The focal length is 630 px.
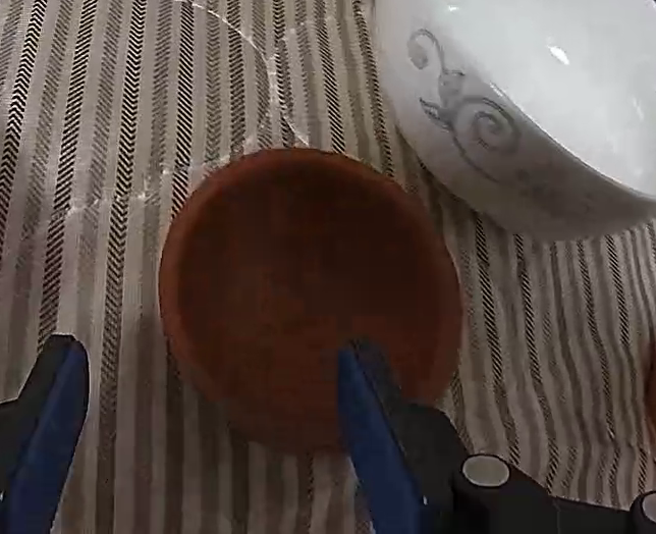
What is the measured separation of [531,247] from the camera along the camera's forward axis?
0.671ft

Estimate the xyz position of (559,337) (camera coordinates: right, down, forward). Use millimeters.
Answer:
(78, 25, 199)

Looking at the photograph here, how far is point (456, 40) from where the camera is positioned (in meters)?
0.136

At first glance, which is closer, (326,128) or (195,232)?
(195,232)

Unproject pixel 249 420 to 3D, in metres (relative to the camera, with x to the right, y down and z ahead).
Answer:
(-0.015, 0.031, 0.121)

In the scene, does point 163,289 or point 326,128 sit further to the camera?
point 326,128

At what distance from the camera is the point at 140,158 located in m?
0.163

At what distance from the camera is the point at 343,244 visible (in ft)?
0.513

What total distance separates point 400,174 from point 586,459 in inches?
4.35

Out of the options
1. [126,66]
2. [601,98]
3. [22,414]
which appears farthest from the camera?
[601,98]

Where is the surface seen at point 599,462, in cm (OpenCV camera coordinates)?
(9.1, 6.5, 18.7)

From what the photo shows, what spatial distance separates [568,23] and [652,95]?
4.1 centimetres

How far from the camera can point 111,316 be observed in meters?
0.146

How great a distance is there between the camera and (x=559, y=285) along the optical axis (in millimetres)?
206

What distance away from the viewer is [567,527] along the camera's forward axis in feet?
0.249

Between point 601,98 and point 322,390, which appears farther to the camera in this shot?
point 601,98

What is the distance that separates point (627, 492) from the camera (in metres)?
0.188

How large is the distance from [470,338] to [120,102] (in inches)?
4.85

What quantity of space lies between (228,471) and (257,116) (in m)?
0.102

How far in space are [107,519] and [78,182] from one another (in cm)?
8.6

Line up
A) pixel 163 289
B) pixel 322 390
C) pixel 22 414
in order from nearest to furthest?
pixel 22 414, pixel 163 289, pixel 322 390

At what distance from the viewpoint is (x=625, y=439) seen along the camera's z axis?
195 millimetres
